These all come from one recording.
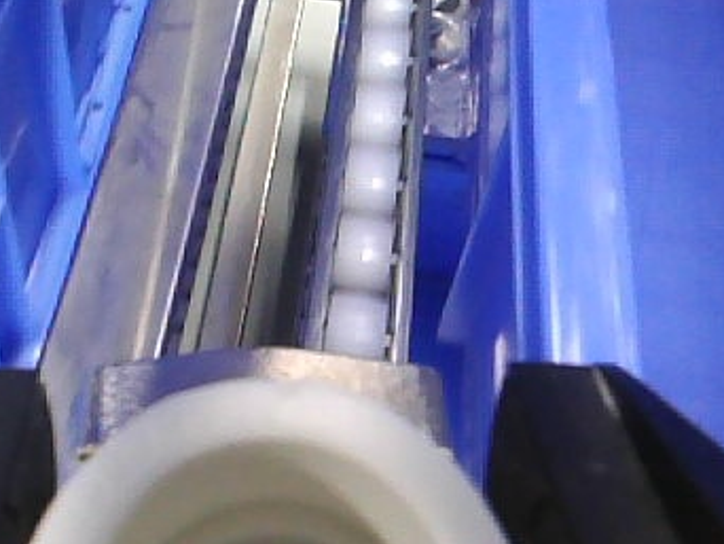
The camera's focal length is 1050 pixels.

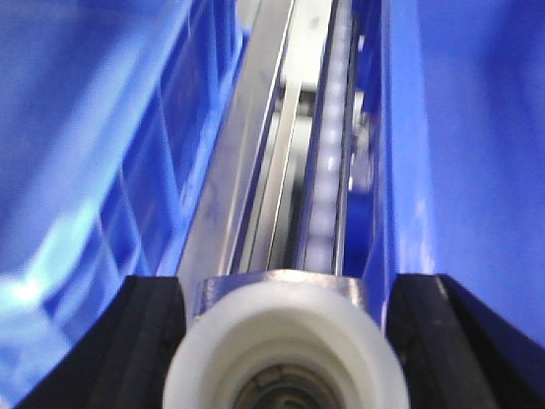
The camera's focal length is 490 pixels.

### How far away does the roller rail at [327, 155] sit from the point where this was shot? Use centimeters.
around 47.6 centimeters

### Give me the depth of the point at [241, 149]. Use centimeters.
around 42.3 centimeters

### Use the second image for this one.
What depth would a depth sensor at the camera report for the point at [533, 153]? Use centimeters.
around 45.2 centimeters

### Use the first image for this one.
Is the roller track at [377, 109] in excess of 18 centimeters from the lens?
yep

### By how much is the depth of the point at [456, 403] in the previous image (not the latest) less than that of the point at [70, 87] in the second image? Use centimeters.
18.9 centimeters

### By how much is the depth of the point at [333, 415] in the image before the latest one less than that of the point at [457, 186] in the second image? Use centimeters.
33.6 centimeters

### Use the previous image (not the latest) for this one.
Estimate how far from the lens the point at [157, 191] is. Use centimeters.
around 38.8 centimeters

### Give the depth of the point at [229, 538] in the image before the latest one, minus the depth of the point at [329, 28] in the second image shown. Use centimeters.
-49.5 centimeters

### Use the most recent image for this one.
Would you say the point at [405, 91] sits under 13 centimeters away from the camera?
nope

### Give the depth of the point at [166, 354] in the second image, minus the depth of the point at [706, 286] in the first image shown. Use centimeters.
-30.7 centimeters

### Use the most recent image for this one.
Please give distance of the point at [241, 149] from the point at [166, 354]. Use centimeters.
around 34.2 centimeters

